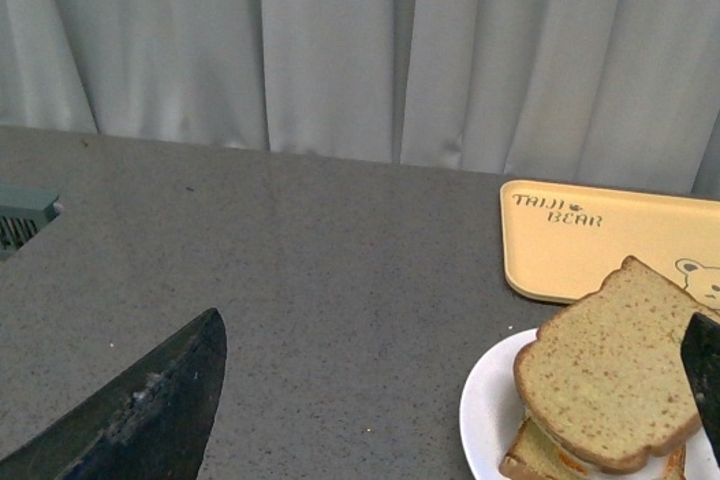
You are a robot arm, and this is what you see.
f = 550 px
Q1. For alignment with the plate at (x=489, y=413), is a rightward move of the end effector required? (Y/N)
A1. Y.

Q2. How far does the hand have to reach forward to get level with the plate at (x=489, y=413), in cm? Reply in plain English.
A2. The fingertips would draw even with the plate at (x=489, y=413) after a forward move of 18.7 cm.

Q3. Please report the up or down distance, in the wrist camera image, between the gripper's pointing line and the plate at (x=489, y=413). Report lengths in cm. Reply in plain English.
A3. Aligning the fingers with the plate at (x=489, y=413), as seen in the wrist camera, takes a vertical move of 23.6 cm down.

